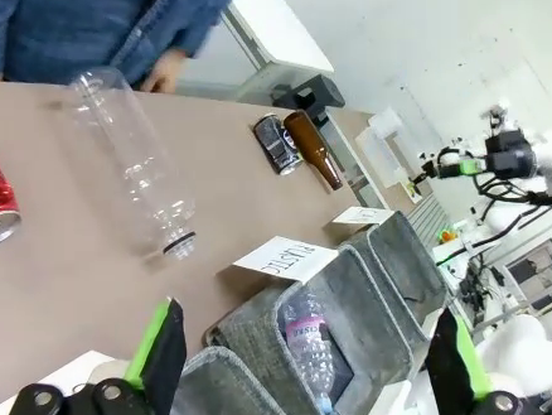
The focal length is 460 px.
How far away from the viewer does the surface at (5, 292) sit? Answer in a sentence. The distance between the camera and the surface at (5, 292) comes out to 0.342 metres.
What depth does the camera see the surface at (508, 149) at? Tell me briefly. The surface at (508, 149) sits 0.755 metres from the camera.
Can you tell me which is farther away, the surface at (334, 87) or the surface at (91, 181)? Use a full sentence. As for the surface at (334, 87) and the surface at (91, 181), the farther away is the surface at (334, 87).
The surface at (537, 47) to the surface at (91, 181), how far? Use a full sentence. The vector from the surface at (537, 47) to the surface at (91, 181) has a length of 3.345 metres.
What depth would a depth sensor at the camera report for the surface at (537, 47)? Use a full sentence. In this image, the depth of the surface at (537, 47) is roughly 2.817 metres.
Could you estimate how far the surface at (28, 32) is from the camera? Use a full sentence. The estimated depth of the surface at (28, 32) from the camera is 0.514 metres.
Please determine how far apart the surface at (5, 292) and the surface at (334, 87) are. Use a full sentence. In the real scene, the surface at (5, 292) and the surface at (334, 87) are separated by 3.363 metres, point to point.
